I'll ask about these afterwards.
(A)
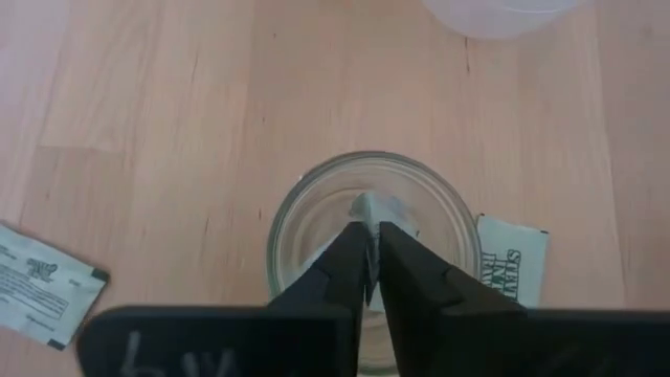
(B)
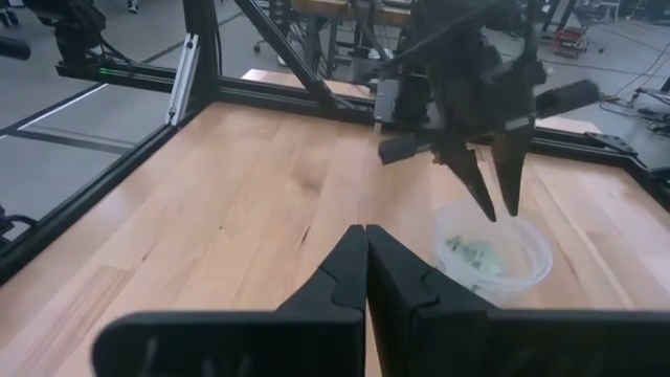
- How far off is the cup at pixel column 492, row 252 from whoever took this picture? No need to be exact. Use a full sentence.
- The image puts the cup at pixel column 492, row 252 at a depth of 357 mm.
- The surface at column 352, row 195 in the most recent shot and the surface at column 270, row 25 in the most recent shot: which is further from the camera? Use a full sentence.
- For the surface at column 352, row 195 in the most recent shot versus the surface at column 270, row 25 in the most recent shot, the deeper object is the surface at column 270, row 25 in the most recent shot.
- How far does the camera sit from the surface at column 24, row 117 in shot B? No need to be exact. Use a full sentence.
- The surface at column 24, row 117 in shot B lies at roughly 1971 mm from the camera.
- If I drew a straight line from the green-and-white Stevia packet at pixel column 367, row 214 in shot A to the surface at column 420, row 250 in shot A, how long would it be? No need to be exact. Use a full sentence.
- The actual distance between the green-and-white Stevia packet at pixel column 367, row 214 in shot A and the surface at column 420, row 250 in shot A is close to 31 mm.
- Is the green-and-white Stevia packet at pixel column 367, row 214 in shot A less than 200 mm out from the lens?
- yes
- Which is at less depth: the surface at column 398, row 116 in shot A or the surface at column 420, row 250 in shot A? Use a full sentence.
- Measured from the camera, the closer of the surface at column 398, row 116 in shot A and the surface at column 420, row 250 in shot A is the surface at column 420, row 250 in shot A.
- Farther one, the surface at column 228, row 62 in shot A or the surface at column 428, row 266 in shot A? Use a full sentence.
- When the surface at column 228, row 62 in shot A and the surface at column 428, row 266 in shot A are compared by camera distance, the farther is the surface at column 228, row 62 in shot A.
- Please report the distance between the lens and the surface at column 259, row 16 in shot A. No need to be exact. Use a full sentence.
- The camera sees the surface at column 259, row 16 in shot A at a depth of 177 mm.
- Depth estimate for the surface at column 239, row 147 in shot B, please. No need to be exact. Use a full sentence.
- The scene depth at the surface at column 239, row 147 in shot B is 489 mm.
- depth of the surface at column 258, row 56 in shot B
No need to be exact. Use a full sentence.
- Along the camera's viewing axis, the surface at column 258, row 56 in shot B is 2874 mm out.
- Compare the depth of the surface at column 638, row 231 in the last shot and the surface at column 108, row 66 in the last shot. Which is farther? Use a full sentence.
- Of the pair the surface at column 638, row 231 in the last shot and the surface at column 108, row 66 in the last shot, the one farther out is the surface at column 108, row 66 in the last shot.
